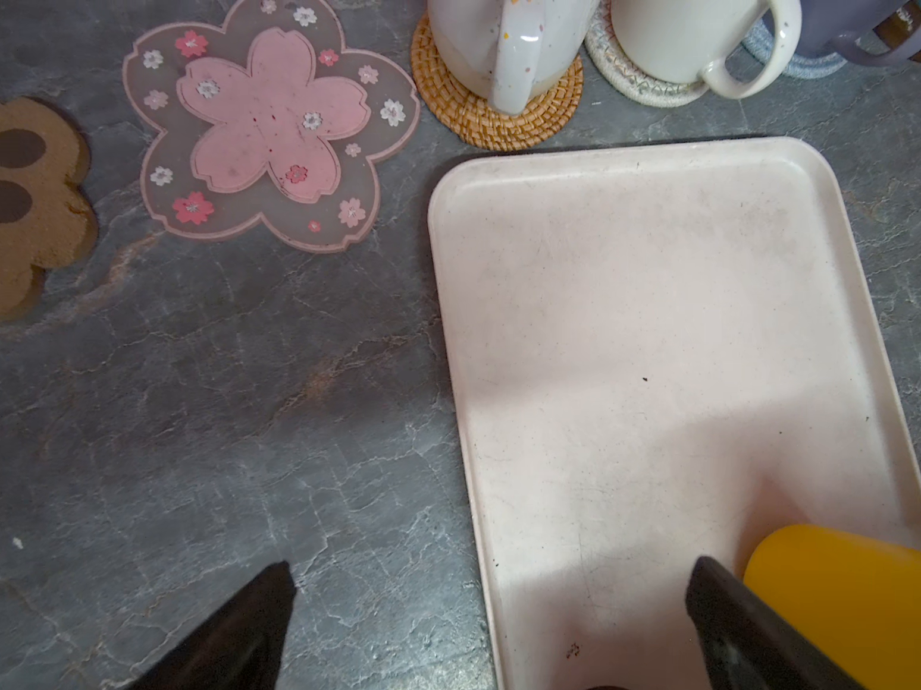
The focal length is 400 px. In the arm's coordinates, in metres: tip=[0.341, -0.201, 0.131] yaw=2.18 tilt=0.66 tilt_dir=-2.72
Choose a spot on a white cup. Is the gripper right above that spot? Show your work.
White cup: pixel (679, 38)
Spot straight below the gripper: (453, 500)
Error right in the image ≈ 0.123 m
Error up in the image ≈ 0.239 m
Image right, in the arm's axes = (cos(yaw), sin(yaw)) = (cos(2.18), sin(2.18)) = (-0.572, 0.820)
Image up, in the arm's axes = (-sin(yaw), cos(yaw)) = (-0.820, -0.572)
Move = error right · image right + error up · image up = 0.123 · (-0.572, 0.820) + 0.239 · (-0.820, -0.572) = (-0.266, -0.036) m
Target = tip + move = (0.341, -0.201) + (-0.266, -0.036) = (0.075, -0.237) m
Length of the move = √((-0.266)² + (-0.036)²) = 0.268 m
Lined up (within 0.02 m)? 0.268 ≥ 0.02, so no
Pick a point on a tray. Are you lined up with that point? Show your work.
Tray: pixel (679, 409)
Spot straight below the gripper: (453, 500)
Error right in the image ≈ 0.132 m
Error up in the image ≈ 0.044 m
Image right, in the arm's axes = (cos(yaw), sin(yaw)) = (cos(2.18), sin(2.18)) = (-0.572, 0.820)
Image up, in the arm's axes = (-sin(yaw), cos(yaw)) = (-0.820, -0.572)
Move = error right · image right + error up · image up = 0.132 · (-0.572, 0.820) + 0.044 · (-0.820, -0.572) = (-0.112, 0.083) m
Target = tip + move = (0.341, -0.201) + (-0.112, 0.083) = (0.229, -0.118) m
Length of the move = √((-0.112)² + 0.083²) = 0.139 m
Lined up (within 0.02 m)? 0.139 ≥ 0.02, so no
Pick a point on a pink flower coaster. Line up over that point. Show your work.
Pink flower coaster: pixel (278, 112)
Spot straight below the gripper: (453, 500)
Error right in the image ≈ -0.101 m
Error up in the image ≈ 0.198 m
Image right, in the arm's axes = (cos(yaw), sin(yaw)) = (cos(2.18), sin(2.18)) = (-0.572, 0.820)
Image up, in the arm's axes = (-sin(yaw), cos(yaw)) = (-0.820, -0.572)
Move = error right · image right + error up · image up = -0.101 · (-0.572, 0.820) + 0.198 · (-0.820, -0.572) = (-0.105, -0.196) m
Target = tip + move = (0.341, -0.201) + (-0.105, -0.196) = (0.236, -0.397) m
Length of the move = √((-0.105)² + (-0.196)²) = 0.222 m
Lined up to begin with (within 0.02 m)? 0.222 ≥ 0.02, so no
